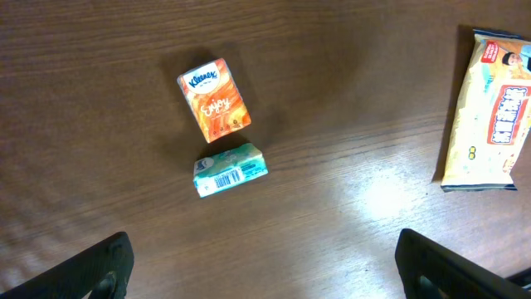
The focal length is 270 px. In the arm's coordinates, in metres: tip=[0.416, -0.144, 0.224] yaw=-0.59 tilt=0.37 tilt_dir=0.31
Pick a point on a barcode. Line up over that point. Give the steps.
Barcode: at (227, 178)
Spot straight below the gripper: (218, 145)
Gap right in the picture ≈ 0.006 m
Gap up in the picture ≈ -0.026 m
Picture right, in the arm's axes = (cos(yaw), sin(yaw)) = (cos(-0.59), sin(-0.59)) = (0.831, -0.556)
Picture up, in the arm's axes = (-sin(yaw), cos(yaw)) = (0.556, 0.831)
Move = gap right × picture right + gap up × picture up = 0.006 × (0.831, -0.556) + (-0.026) × (0.556, 0.831) = (-0.009, -0.025) m
New position = tip + move = (0.416, -0.144) + (-0.009, -0.025) = (0.407, -0.169) m
Distance to move = √((-0.009)² + (-0.025)²) = 0.027 m
Lined up before the move (within 0.02 m)? 0.027 ≥ 0.02, so no
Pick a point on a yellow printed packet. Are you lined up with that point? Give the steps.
Yellow printed packet: at (493, 115)
Spot straight below the gripper: (218, 145)
Gap right in the picture ≈ 0.384 m
Gap up in the picture ≈ 0.037 m
Picture right, in the arm's axes = (cos(yaw), sin(yaw)) = (cos(-0.59), sin(-0.59)) = (0.831, -0.556)
Picture up, in the arm's axes = (-sin(yaw), cos(yaw)) = (0.556, 0.831)
Move = gap right × picture right + gap up × picture up = 0.384 × (0.831, -0.556) + 0.037 × (0.556, 0.831) = (0.340, -0.183) m
New position = tip + move = (0.416, -0.144) + (0.340, -0.183) = (0.756, -0.327) m
Distance to move = √(0.340² + (-0.183)²) = 0.386 m
Lined up (within 0.02 m)? 0.386 ≥ 0.02, so no
